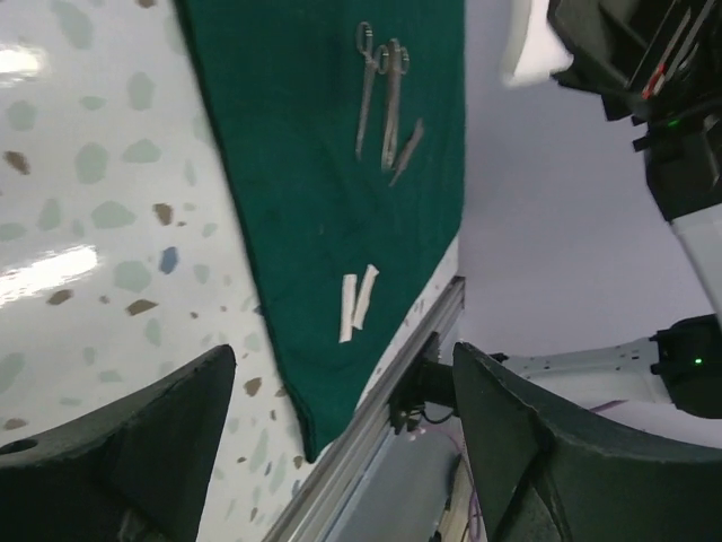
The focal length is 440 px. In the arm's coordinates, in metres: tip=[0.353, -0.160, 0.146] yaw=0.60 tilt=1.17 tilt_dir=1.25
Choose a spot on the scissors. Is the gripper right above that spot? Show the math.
Scissors: at (397, 68)
Going straight down, the gripper lands at: (93, 290)
Gap right in the image ≈ 0.354 m
Gap up in the image ≈ 0.159 m
Image right, in the arm's axes = (cos(yaw), sin(yaw)) = (cos(0.60), sin(0.60)) = (0.825, 0.565)
Image up, in the arm's axes = (-sin(yaw), cos(yaw)) = (-0.565, 0.825)
Move = gap right × image right + gap up × image up = 0.354 × (0.825, 0.565) + 0.159 × (-0.565, 0.825) = (0.202, 0.331) m
New position = tip + move = (0.353, -0.160) + (0.202, 0.331) = (0.555, 0.171) m
Distance to move = √(0.202² + 0.331²) = 0.388 m
Lined up (within 0.02 m)? 0.388 ≥ 0.02, so no
